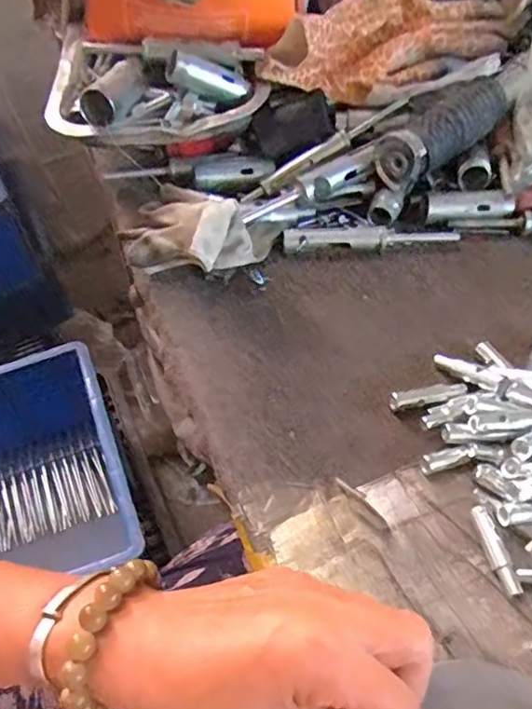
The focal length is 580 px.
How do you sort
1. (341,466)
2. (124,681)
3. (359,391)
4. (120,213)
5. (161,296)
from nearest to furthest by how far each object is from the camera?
1. (124,681)
2. (341,466)
3. (359,391)
4. (161,296)
5. (120,213)

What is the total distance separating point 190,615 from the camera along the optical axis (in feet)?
0.779

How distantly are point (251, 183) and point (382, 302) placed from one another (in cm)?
16.2

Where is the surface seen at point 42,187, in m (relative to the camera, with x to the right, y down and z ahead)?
(-0.450, -0.328, 1.198)

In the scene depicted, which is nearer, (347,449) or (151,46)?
(347,449)

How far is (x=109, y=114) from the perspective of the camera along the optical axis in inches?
19.55

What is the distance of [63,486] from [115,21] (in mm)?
497

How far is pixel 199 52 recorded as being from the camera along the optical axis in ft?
1.677

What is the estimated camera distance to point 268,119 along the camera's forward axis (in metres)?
0.528

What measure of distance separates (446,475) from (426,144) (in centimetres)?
25.9

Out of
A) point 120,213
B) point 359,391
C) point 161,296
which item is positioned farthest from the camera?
point 120,213

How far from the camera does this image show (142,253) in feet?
1.470

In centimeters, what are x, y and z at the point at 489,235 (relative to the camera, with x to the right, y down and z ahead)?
(18.0, -9.3, 49.7)

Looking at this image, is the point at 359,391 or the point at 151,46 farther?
the point at 151,46

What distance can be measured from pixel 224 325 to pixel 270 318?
0.035m

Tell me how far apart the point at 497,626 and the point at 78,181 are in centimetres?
117.6

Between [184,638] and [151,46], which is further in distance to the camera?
[151,46]

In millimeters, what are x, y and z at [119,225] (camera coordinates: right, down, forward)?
(-119, -102, 483)

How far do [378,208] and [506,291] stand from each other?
0.121m

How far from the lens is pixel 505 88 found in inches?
20.04

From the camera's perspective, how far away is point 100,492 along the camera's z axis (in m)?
0.721

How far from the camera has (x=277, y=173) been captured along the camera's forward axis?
51.7 cm

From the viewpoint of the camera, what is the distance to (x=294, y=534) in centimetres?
32.2
